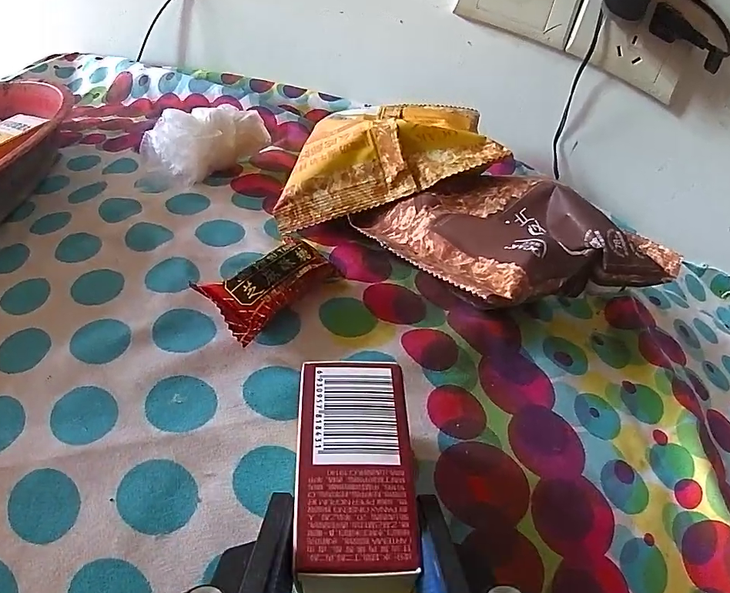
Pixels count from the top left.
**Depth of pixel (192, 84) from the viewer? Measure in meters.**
Approx. 0.342 m

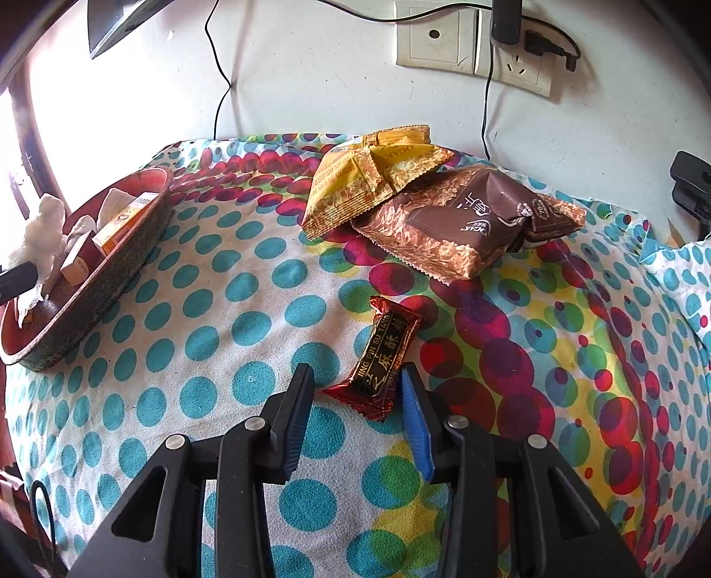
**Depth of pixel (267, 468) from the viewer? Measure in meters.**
Approx. 0.064 m

